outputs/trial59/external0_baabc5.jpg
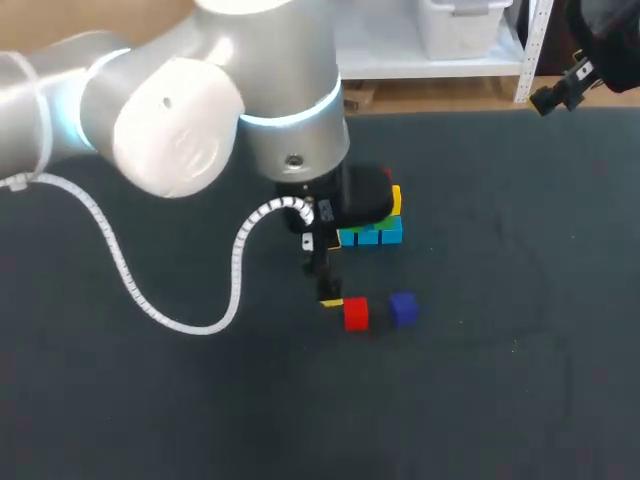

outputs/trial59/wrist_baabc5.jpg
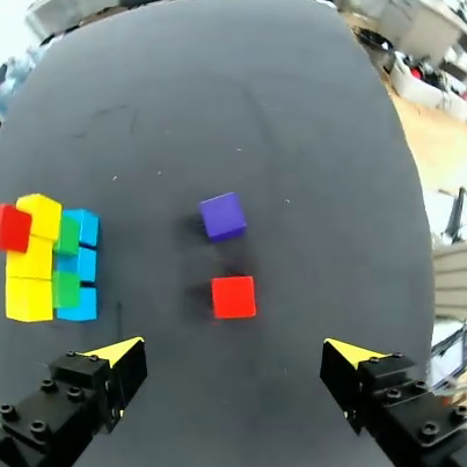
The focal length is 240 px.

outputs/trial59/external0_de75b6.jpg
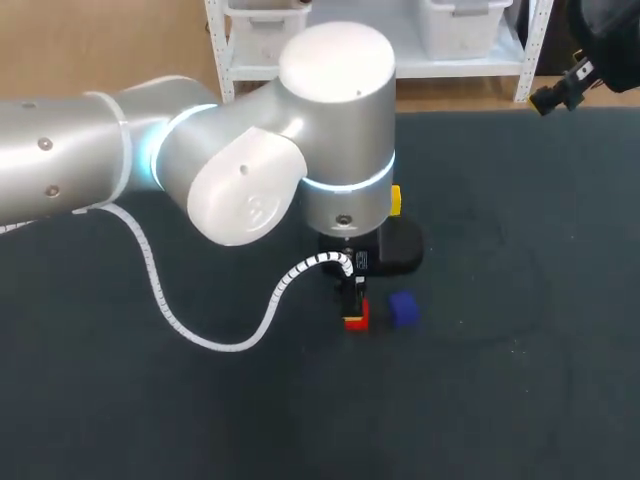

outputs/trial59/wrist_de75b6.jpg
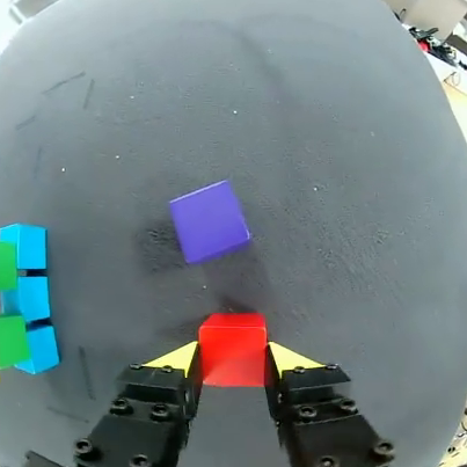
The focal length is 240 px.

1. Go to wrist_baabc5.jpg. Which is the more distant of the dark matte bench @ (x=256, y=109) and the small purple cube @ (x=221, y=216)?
dark matte bench
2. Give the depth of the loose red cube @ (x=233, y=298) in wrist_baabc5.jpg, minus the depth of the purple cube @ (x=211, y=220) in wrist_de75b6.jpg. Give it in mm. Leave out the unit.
70
